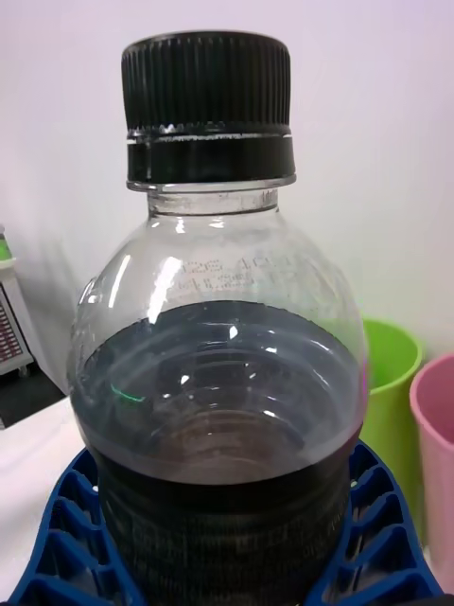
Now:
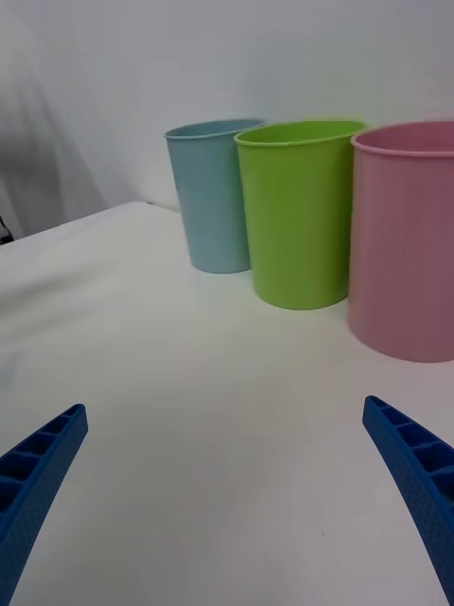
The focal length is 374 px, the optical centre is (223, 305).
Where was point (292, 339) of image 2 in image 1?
out of view
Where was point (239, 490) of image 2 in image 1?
out of view
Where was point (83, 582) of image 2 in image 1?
out of view
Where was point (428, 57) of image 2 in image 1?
out of view
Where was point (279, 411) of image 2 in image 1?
out of view
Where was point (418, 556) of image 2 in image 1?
out of view
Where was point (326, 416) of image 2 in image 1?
out of view
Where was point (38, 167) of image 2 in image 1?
[57, 309]
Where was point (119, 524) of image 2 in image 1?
out of view
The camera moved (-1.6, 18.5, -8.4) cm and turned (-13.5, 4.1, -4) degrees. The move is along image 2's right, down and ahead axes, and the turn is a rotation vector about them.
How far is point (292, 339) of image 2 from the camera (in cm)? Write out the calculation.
Same point in image 1: out of view, so can't triangulate
Depth ≈ 46.5 cm
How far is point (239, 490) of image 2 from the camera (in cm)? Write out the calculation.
Same point in image 1: out of view, so can't triangulate
Depth ≈ 30.8 cm
